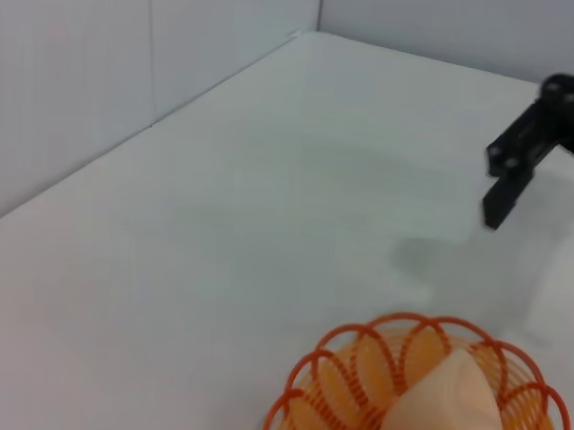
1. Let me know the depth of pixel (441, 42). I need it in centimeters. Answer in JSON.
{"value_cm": 84.3}
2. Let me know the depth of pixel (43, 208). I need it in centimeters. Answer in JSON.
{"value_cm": 47.1}
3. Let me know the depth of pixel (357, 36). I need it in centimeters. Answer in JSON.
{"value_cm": 88.2}
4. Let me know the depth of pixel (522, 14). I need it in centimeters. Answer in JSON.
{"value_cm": 78.8}
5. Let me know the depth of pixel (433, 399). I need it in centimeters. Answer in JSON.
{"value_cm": 28.2}
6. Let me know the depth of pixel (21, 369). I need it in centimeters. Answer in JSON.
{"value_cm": 34.8}
